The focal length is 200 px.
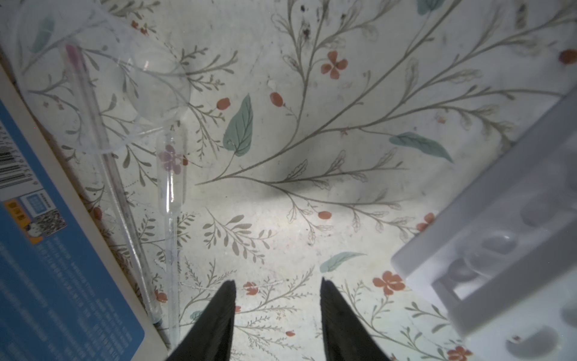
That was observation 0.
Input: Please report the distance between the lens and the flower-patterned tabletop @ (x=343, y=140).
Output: Approximately 113 mm.
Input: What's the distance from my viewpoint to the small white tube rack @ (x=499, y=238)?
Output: Estimated at 102 mm.
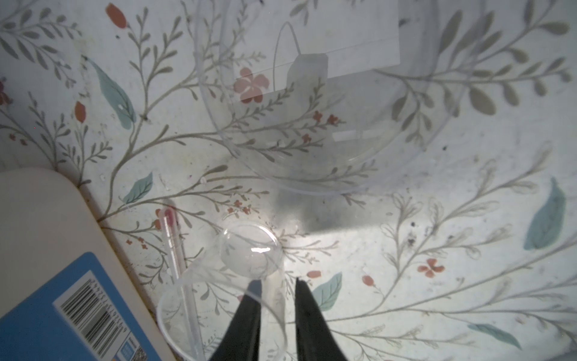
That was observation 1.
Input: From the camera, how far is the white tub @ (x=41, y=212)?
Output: The depth is 100 mm.
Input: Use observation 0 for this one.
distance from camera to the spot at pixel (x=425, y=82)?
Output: Somewhere near 99 mm.
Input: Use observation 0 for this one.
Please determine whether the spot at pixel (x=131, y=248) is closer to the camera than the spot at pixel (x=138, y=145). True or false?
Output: False
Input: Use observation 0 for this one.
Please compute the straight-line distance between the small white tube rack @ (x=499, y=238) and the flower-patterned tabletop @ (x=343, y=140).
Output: The distance is about 90 mm.
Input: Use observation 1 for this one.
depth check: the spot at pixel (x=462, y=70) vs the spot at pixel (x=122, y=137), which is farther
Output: That would be the spot at pixel (x=122, y=137).
